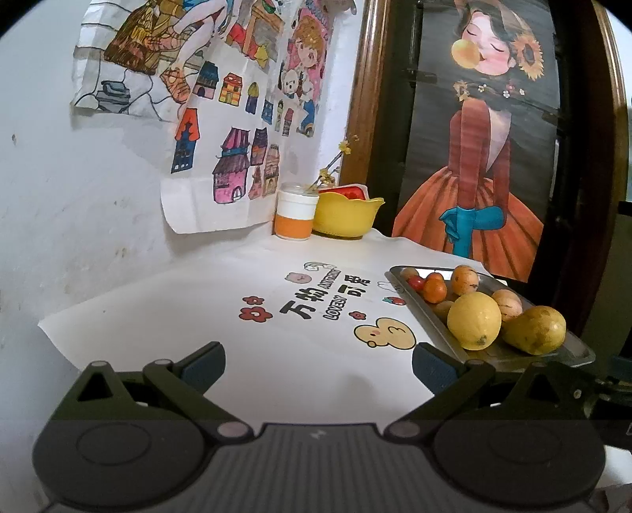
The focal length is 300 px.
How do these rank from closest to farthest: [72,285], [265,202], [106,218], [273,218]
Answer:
[72,285], [106,218], [265,202], [273,218]

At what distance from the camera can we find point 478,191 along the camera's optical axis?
897mm

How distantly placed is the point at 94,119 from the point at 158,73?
90mm

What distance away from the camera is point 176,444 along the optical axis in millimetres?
49

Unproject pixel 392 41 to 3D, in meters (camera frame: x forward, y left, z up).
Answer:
(0.765, -0.258, 0.819)

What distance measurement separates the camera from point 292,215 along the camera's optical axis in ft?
1.833

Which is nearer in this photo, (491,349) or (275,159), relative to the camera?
(491,349)

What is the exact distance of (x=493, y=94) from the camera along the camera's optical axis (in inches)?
30.45

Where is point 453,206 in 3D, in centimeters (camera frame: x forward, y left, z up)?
(93.4, -47.2, 23.9)

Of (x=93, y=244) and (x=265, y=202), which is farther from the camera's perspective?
(x=265, y=202)

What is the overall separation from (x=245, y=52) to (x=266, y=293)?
346 mm

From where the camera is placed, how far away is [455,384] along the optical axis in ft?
0.252

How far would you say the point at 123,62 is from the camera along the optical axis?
6.51 inches

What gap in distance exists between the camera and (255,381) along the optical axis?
178 millimetres

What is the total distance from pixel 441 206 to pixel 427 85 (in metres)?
0.446

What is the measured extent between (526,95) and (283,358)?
121.6cm

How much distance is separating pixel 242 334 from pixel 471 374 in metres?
0.184

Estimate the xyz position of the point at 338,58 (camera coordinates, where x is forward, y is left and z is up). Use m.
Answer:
(0.687, -0.057, 0.631)

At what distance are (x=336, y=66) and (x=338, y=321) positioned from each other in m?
0.773

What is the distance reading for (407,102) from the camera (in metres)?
0.864

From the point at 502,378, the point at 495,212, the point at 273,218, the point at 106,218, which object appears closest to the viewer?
the point at 502,378

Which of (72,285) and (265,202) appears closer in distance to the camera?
(72,285)

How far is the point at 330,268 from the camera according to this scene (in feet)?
1.454
